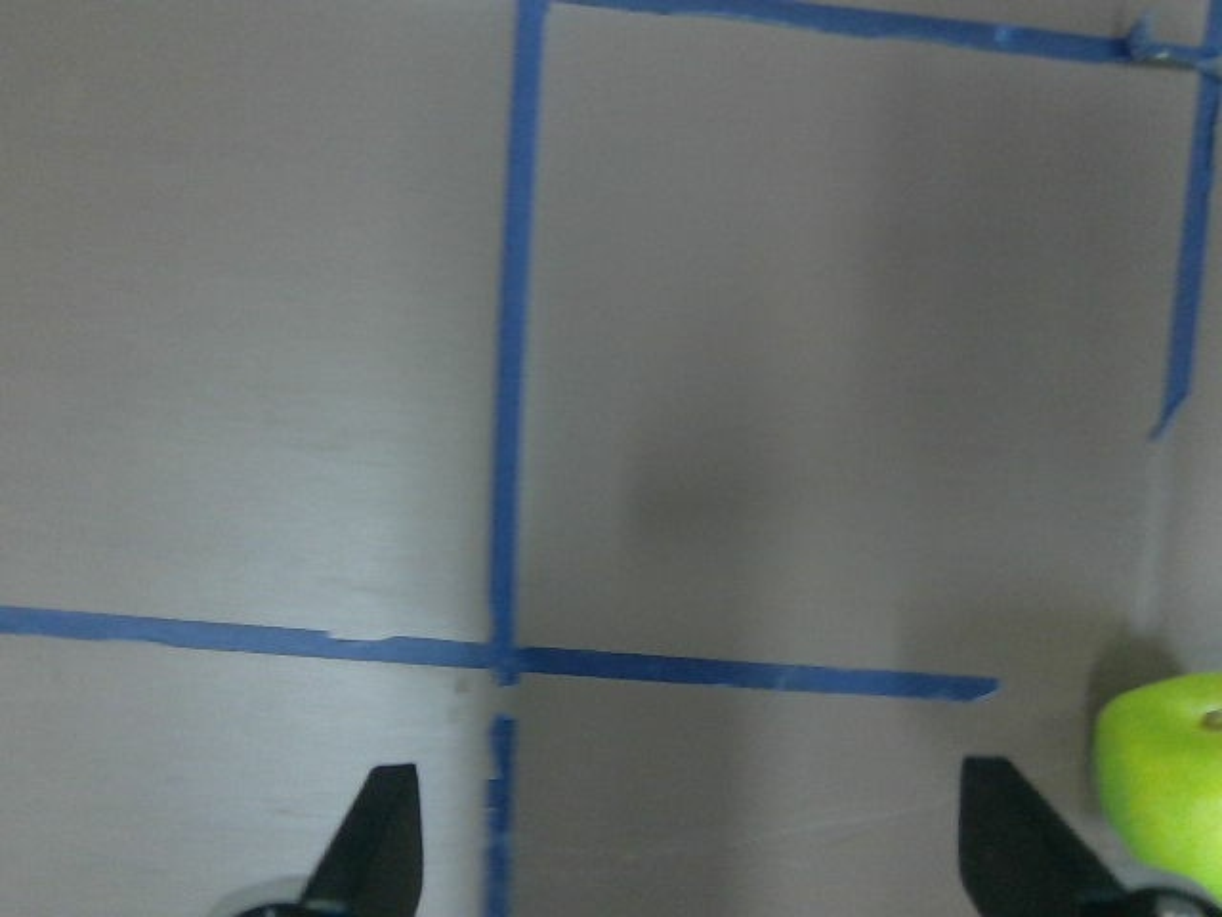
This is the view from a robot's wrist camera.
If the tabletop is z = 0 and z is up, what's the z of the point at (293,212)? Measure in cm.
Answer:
0.0 centimetres
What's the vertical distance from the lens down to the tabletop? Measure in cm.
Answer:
32.2 centimetres
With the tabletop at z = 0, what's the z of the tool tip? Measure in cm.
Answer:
16.7 centimetres
